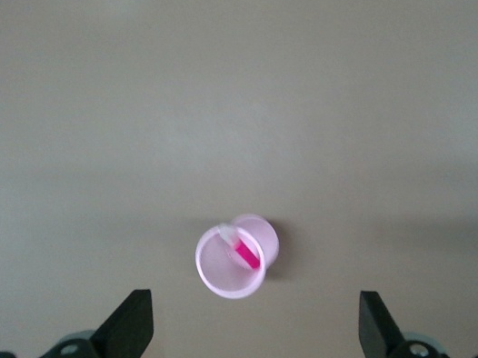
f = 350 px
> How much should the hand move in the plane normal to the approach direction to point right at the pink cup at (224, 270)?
6.6 cm to the left and 9.5 cm down
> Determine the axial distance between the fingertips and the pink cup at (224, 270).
32.4 cm
